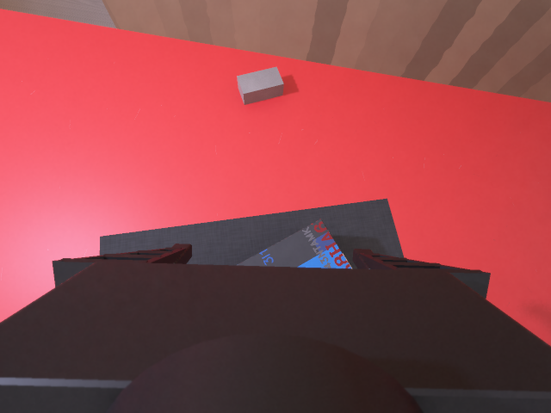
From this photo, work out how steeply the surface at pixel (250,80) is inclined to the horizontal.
0 deg
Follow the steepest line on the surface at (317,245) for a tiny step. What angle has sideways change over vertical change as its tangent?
90 deg
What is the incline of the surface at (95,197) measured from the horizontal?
0 deg
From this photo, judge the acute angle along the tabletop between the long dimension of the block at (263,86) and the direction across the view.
19 deg
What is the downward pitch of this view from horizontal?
71 deg
